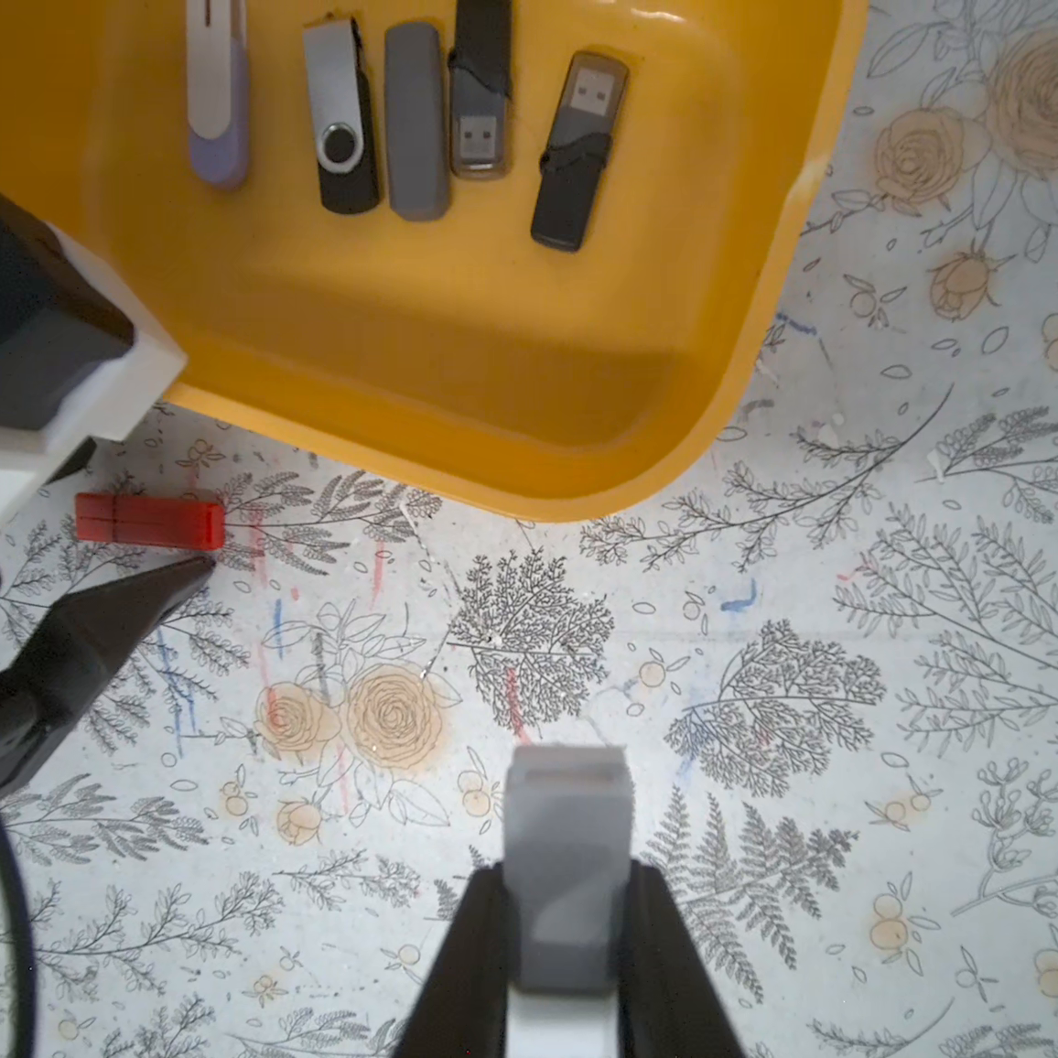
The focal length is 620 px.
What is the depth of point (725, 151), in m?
0.20
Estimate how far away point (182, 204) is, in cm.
22.0
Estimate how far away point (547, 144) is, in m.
0.20
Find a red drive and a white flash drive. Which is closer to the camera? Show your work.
Red drive: pixel (136, 520), depth ≈ 22.9 cm
White flash drive: pixel (216, 131), depth ≈ 20.6 cm
Depths: 20.6 < 22.9
Closer: white flash drive
